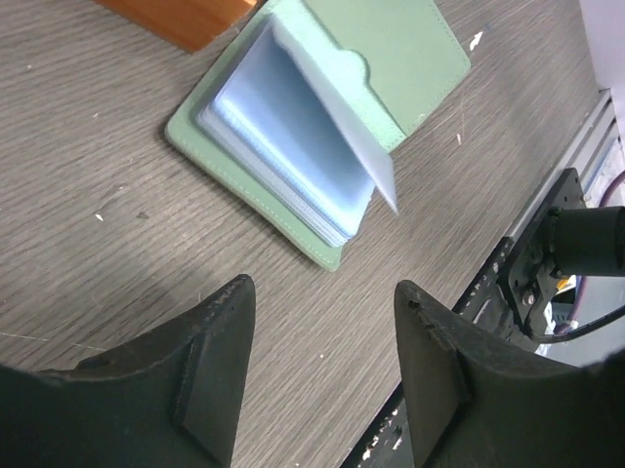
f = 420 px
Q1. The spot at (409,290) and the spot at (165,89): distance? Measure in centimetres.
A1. Just about 12.5 cm.

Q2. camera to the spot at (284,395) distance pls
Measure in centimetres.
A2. Around 20.3 cm.

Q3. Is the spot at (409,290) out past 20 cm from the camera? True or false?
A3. False

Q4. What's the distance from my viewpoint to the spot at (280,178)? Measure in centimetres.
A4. 19.1 cm or so.

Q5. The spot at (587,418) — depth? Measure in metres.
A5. That's 0.041 m.

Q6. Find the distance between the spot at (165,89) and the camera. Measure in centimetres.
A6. The camera is 17.2 cm from the spot at (165,89).

